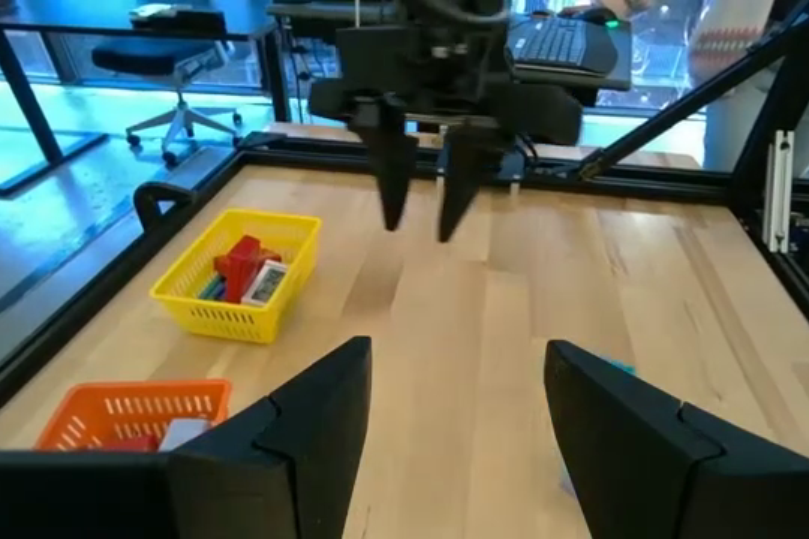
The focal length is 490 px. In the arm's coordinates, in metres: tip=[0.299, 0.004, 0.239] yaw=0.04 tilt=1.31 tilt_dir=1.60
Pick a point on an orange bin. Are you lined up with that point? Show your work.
Orange bin: pixel (119, 410)
Spot straight below the gripper: below the picture
Error right in the picture ~ -0.218 m
Error up in the picture ~ 0.152 m
Picture right, in the arm's axes = (cos(yaw), sin(yaw)) = (cos(0.04), sin(0.04)) = (0.999, 0.040)
Picture up, in the arm's axes = (-sin(yaw), cos(yaw)) = (-0.040, 0.999)
Move = error right * picture right + error up * picture up = -0.218 * (0.999, 0.040) + 0.152 * (-0.040, 0.999) = (-0.224, 0.143) m
Target = tip + move = (0.299, 0.004) + (-0.224, 0.143) = (0.075, 0.147) m
Length of the move = sqrt((-0.224)**2 + 0.143**2) = 0.266 m
Lined up (within 0.02 m)? 0.266 >= 0.02, so no
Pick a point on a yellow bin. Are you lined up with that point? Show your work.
Yellow bin: pixel (216, 319)
Spot straight below the gripper: below the picture
Error right in the picture ~ -0.179 m
Error up in the picture ~ 0.252 m
Picture right, in the arm's axes = (cos(yaw), sin(yaw)) = (cos(0.04), sin(0.04)) = (0.999, 0.040)
Picture up, in the arm's axes = (-sin(yaw), cos(yaw)) = (-0.040, 0.999)
Move = error right * picture right + error up * picture up = -0.179 * (0.999, 0.040) + 0.252 * (-0.040, 0.999) = (-0.189, 0.245) m
Target = tip + move = (0.299, 0.004) + (-0.189, 0.245) = (0.110, 0.249) m
Length of the move = sqrt((-0.189)**2 + 0.245**2) = 0.309 m
Lined up (within 0.02 m)? 0.309 >= 0.02, so no
